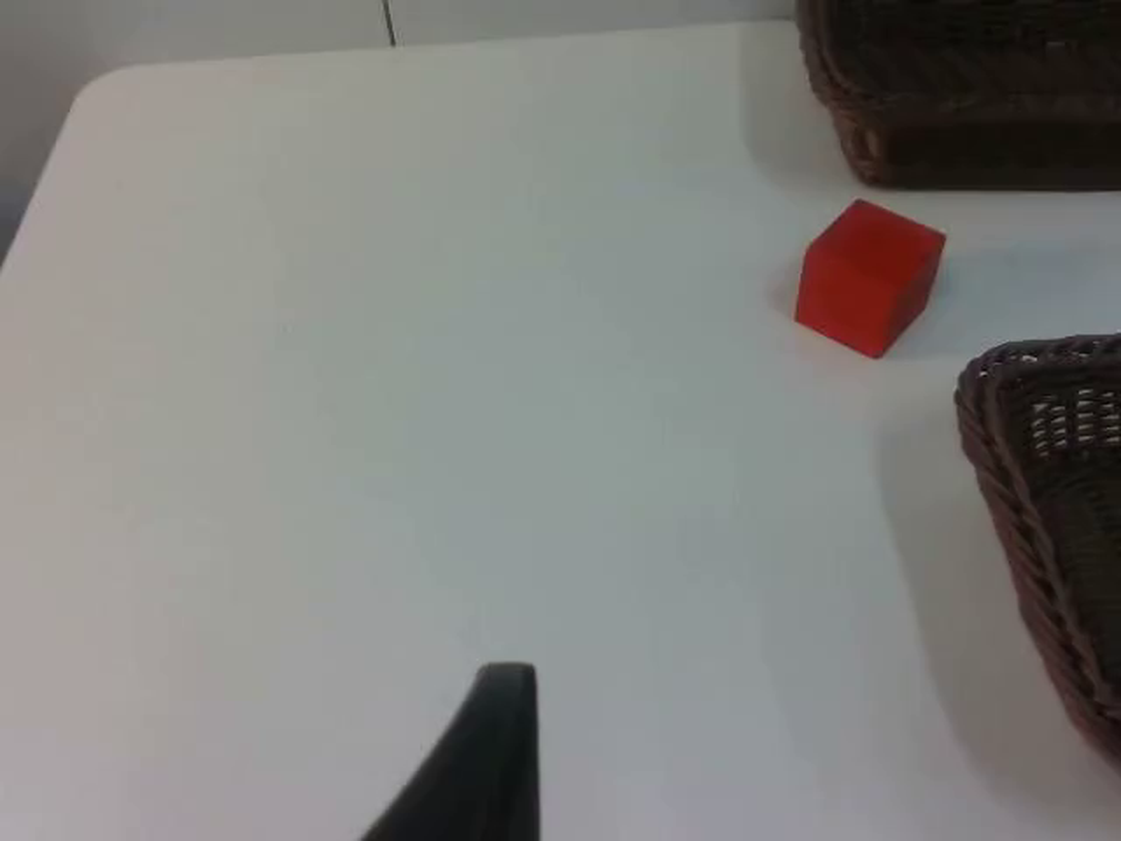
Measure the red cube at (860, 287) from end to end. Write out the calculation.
Actual size ≈ 6.8 cm
Endpoints: (834, 340), (898, 214)
Size in pixels = √((898 - 834)² + (340 - 214)²) = 141 px
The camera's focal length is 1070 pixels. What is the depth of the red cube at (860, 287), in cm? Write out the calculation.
Distance = focal length × actual size / size in pixels = 1070 × 6.8 / 141 = 51.6 cm
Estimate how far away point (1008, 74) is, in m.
0.665
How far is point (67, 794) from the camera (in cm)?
41.2
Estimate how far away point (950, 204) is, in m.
0.613
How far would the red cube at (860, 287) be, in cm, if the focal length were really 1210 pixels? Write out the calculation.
Distance = focal length × actual size / size in pixels = 1210 × 6.8 / 141 = 58.4 cm
